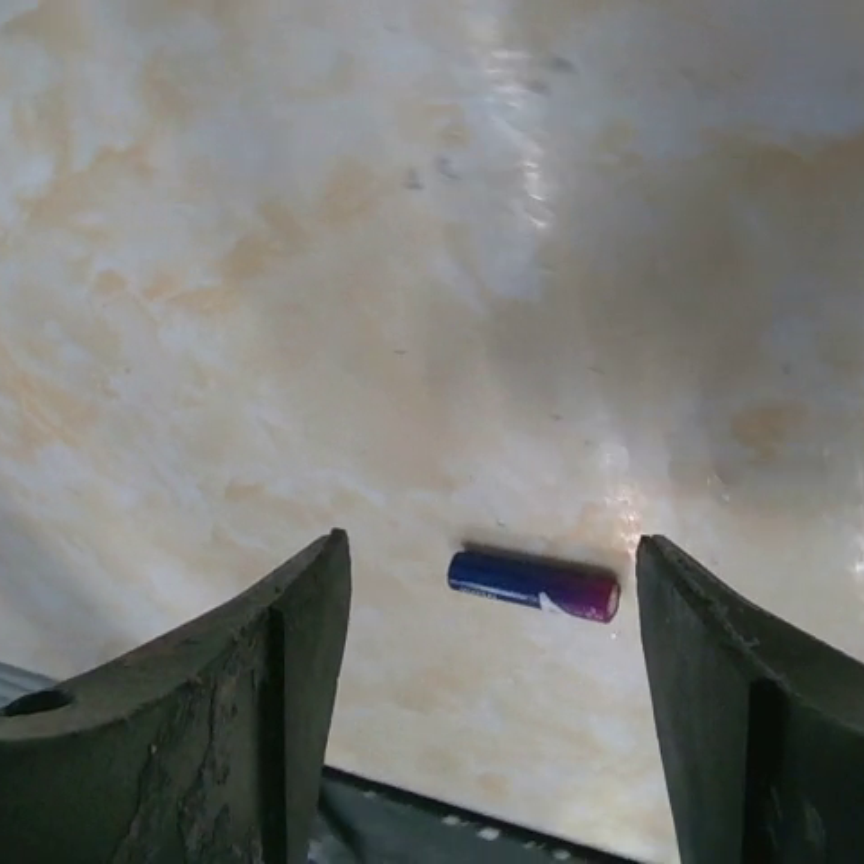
remaining stroke from fingertips to the purple battery	0.014 m
lateral correction for the purple battery	right
